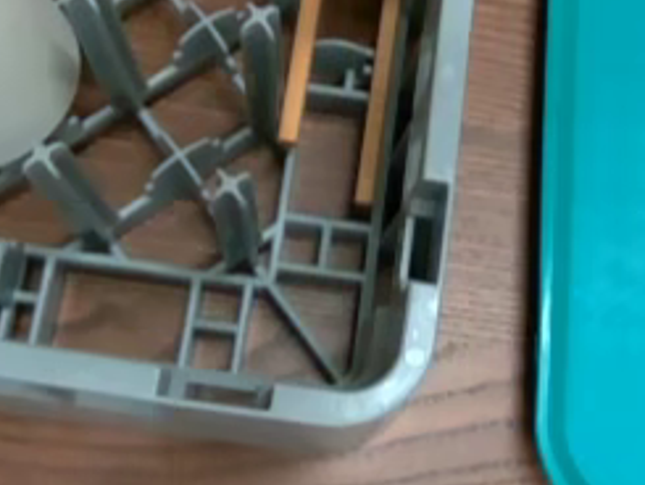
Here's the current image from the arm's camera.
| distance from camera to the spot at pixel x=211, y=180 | 34 cm |
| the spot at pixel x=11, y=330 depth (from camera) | 32 cm |
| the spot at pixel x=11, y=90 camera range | 28 cm |
